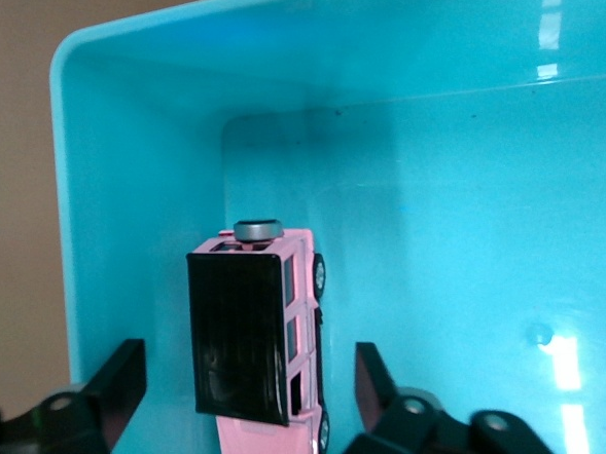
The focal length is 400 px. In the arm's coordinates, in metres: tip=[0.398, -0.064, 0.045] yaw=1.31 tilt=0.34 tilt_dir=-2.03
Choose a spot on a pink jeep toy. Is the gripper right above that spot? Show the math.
Pink jeep toy: pixel (256, 340)
Going straight down, the gripper lands at: (253, 353)
Gap right in the image: about 0.005 m
Gap up in the image: about 0.009 m
Image right, in the arm's axes = (cos(yaw), sin(yaw)) = (cos(1.31), sin(1.31)) = (0.258, 0.966)
Image up, in the arm's axes = (-sin(yaw), cos(yaw)) = (-0.966, 0.258)
Move = gap right * image right + gap up * image up = 0.005 * (0.258, 0.966) + 0.009 * (-0.966, 0.258) = (-0.007, 0.007) m
Goal = tip + move = (0.398, -0.064) + (-0.007, 0.007) = (0.391, -0.057) m
Length of the move = sqrt((-0.007)^2 + 0.007^2) = 0.010 m
Lined up (within 0.02 m)? 0.010 < 0.02, so yes
